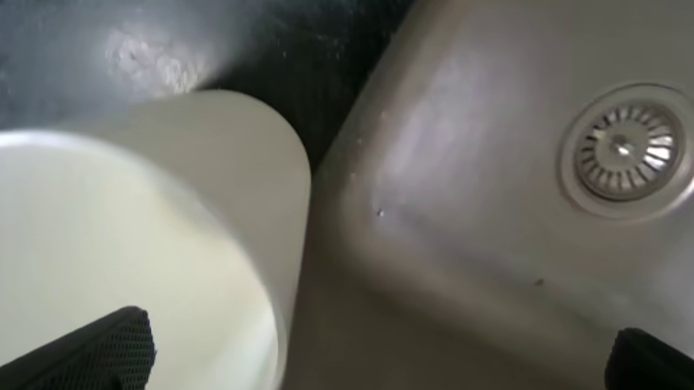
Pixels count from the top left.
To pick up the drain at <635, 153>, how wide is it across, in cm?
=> 10.7
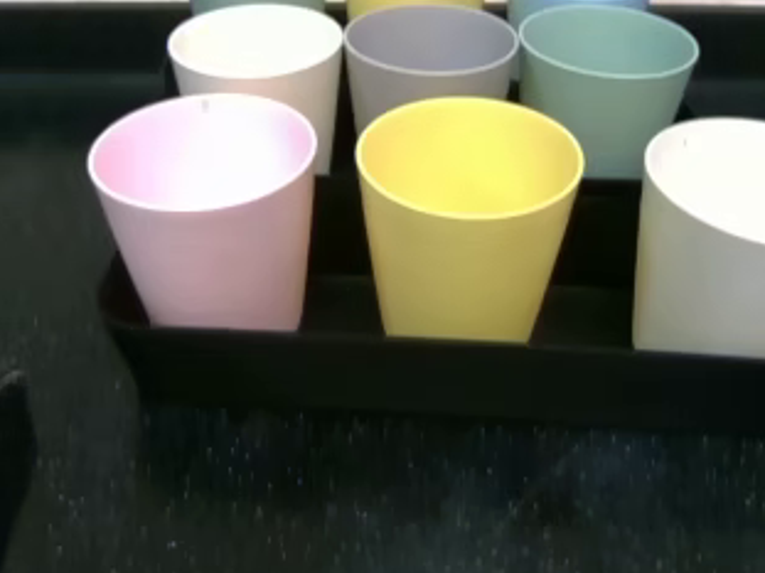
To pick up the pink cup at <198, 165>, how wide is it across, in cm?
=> 6.9
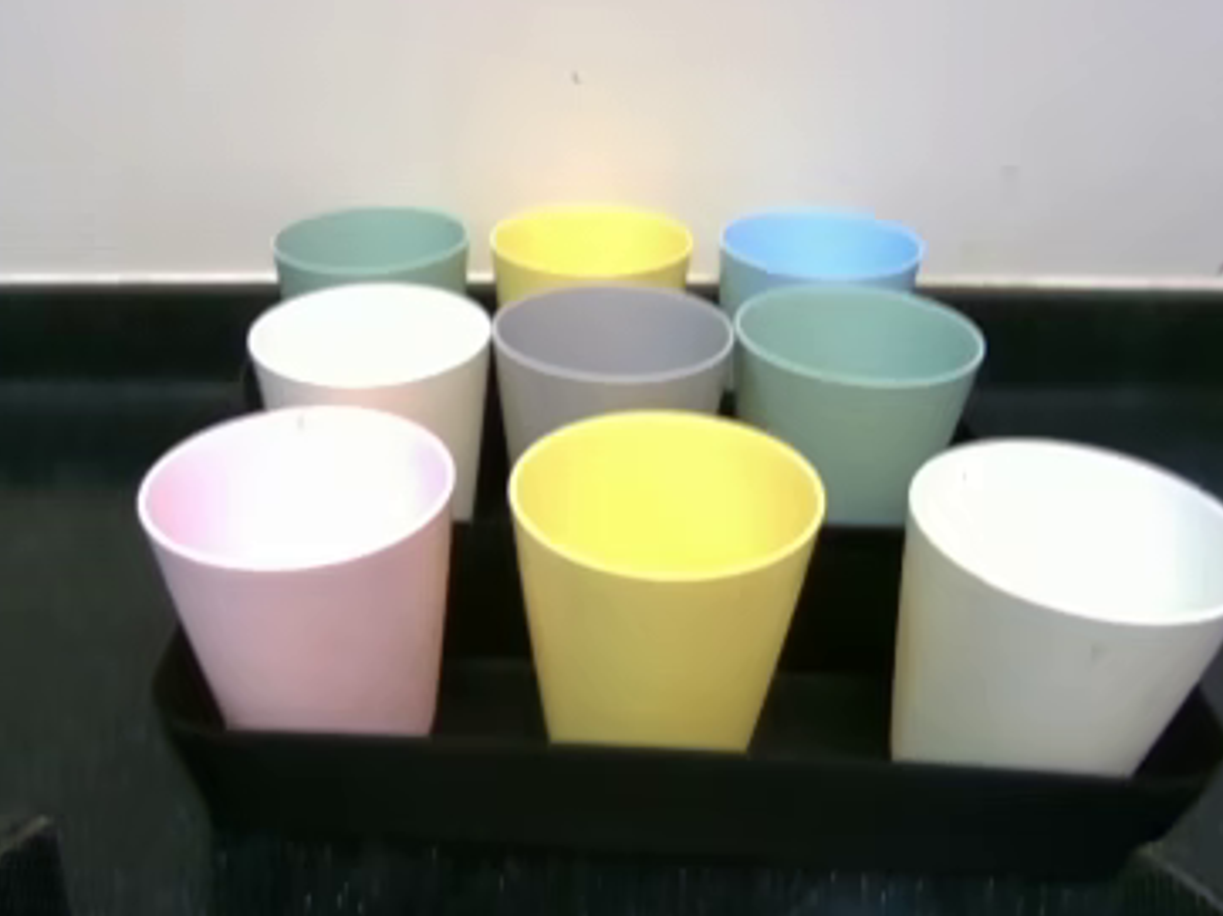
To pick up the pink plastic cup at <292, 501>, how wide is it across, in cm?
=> 6.7
